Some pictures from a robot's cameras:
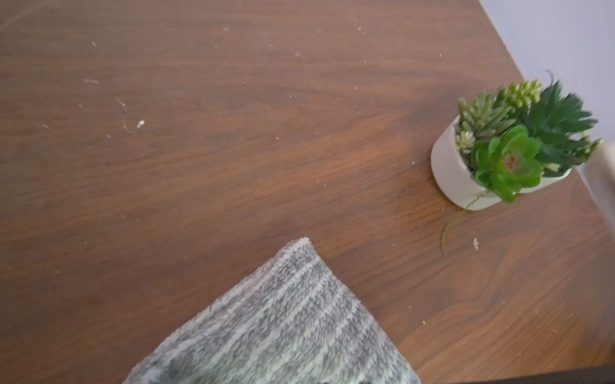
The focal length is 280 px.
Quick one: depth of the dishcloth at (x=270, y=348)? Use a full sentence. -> The dishcloth at (x=270, y=348) is at a depth of 14.4 cm.
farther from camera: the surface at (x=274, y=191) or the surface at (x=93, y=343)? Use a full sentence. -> Between the surface at (x=274, y=191) and the surface at (x=93, y=343), the greater distance from the camera belongs to the surface at (x=274, y=191).
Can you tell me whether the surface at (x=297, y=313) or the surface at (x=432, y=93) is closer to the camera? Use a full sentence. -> When the surface at (x=297, y=313) and the surface at (x=432, y=93) are compared by distance to the camera, the closer is the surface at (x=297, y=313).
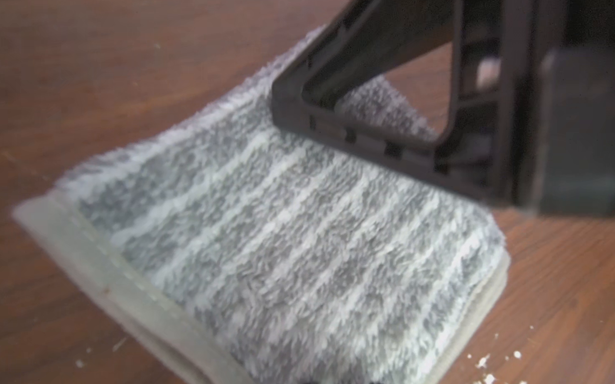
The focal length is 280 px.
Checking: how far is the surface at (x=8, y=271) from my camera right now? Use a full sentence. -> Measured from the camera, the surface at (x=8, y=271) is 9.5 cm away.
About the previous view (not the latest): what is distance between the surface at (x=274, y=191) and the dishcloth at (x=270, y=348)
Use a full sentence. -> The distance from the surface at (x=274, y=191) to the dishcloth at (x=270, y=348) is 10.9 cm.
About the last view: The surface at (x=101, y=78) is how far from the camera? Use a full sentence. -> The distance from the camera to the surface at (x=101, y=78) comes out to 11.9 cm.
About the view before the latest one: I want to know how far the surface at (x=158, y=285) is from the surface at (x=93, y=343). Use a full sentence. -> In the real scene, the surface at (x=158, y=285) and the surface at (x=93, y=343) are separated by 3.8 cm, point to point.
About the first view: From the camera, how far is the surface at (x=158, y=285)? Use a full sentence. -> Along the camera's viewing axis, the surface at (x=158, y=285) is 17.3 cm out.
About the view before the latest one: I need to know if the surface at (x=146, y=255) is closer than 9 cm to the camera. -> No.
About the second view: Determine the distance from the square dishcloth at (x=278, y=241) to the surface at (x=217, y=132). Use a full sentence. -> Taking depth into account, the square dishcloth at (x=278, y=241) and the surface at (x=217, y=132) are 4.5 cm apart.
